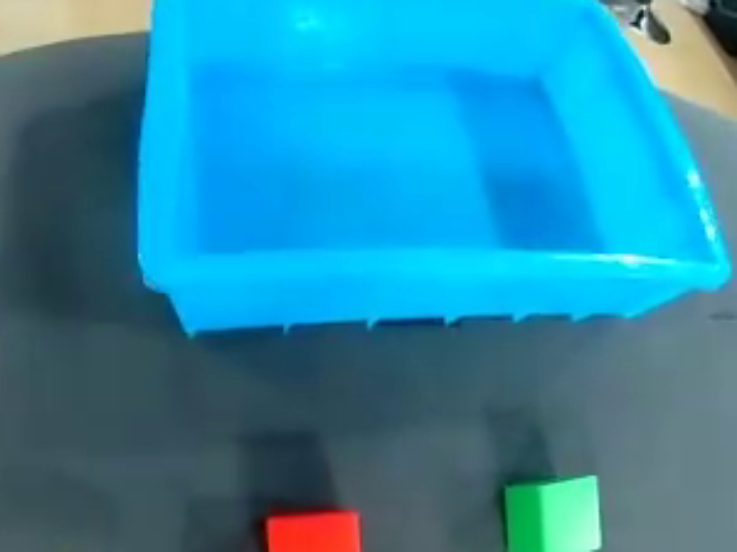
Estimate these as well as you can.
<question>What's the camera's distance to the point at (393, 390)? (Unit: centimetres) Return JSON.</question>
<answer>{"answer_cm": 20.3}</answer>
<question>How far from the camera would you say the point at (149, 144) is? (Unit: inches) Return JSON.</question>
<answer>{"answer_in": 5.7}</answer>
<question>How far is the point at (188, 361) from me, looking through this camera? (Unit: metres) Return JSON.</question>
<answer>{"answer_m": 0.191}</answer>
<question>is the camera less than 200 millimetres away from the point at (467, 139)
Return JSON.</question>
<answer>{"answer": false}</answer>
